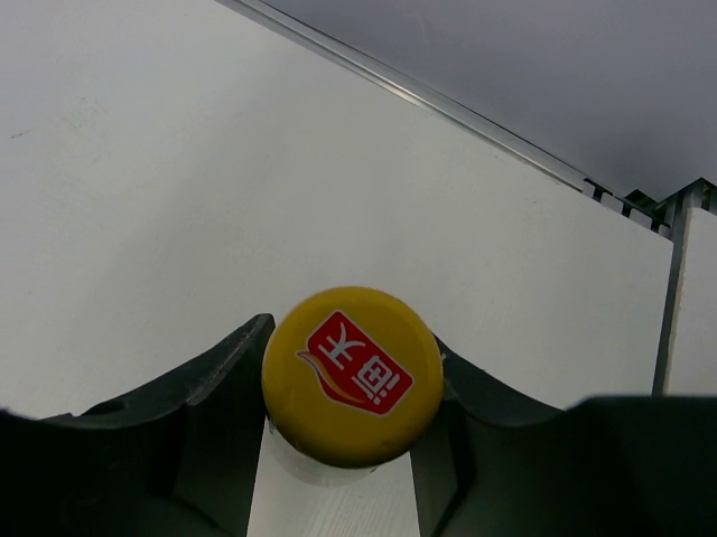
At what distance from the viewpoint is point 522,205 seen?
0.334 meters

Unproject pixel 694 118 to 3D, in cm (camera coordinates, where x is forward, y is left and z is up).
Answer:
(33.9, -26.6, 12.4)

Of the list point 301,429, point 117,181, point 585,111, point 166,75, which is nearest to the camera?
point 301,429

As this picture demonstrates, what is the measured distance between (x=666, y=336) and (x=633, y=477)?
36.1 centimetres

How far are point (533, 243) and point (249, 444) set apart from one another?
0.274 meters

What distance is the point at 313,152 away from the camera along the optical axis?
1.016 feet

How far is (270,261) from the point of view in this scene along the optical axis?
275 mm

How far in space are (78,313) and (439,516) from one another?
0.232 meters

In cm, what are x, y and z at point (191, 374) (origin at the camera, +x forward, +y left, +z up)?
(9.4, 3.5, -2.1)

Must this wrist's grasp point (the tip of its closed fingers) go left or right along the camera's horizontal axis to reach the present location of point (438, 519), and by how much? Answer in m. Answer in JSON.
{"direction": "right", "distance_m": 0.022}

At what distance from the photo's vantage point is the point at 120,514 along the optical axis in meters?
0.058

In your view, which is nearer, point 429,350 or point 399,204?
point 429,350

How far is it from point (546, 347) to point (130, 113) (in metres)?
0.321

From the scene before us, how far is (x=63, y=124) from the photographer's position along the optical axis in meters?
0.276

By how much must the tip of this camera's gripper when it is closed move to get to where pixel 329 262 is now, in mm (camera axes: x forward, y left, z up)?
(134, 10, 25)

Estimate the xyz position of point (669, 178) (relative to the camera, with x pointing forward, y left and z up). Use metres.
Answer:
(0.388, -0.283, 0.087)

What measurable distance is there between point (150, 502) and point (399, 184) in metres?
0.279

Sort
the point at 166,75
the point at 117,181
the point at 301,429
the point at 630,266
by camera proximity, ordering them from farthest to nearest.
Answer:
the point at 630,266, the point at 166,75, the point at 117,181, the point at 301,429

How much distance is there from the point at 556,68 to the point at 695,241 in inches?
7.17

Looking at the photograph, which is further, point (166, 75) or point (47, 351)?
point (166, 75)

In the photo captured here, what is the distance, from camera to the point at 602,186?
385 mm

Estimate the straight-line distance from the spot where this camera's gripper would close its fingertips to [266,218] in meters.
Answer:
0.154

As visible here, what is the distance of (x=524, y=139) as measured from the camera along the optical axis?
42.0cm

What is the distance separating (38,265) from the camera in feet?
0.800

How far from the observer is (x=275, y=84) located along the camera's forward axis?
0.324 m

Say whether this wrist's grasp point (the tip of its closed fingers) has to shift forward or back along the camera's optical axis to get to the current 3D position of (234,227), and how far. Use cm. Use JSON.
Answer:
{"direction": "forward", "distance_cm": 12.8}
